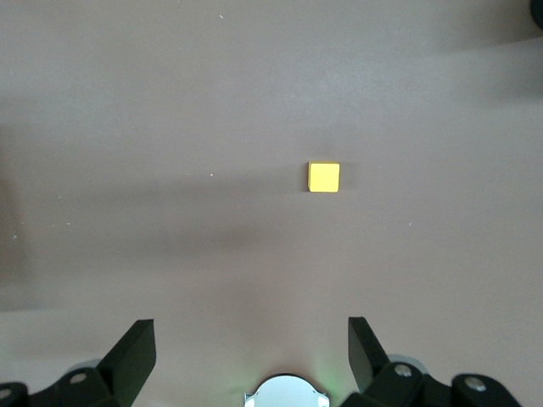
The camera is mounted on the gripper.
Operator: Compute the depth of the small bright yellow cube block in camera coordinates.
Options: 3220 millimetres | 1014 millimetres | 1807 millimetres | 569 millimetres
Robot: 569 millimetres
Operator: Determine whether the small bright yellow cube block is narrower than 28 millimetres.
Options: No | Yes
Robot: No
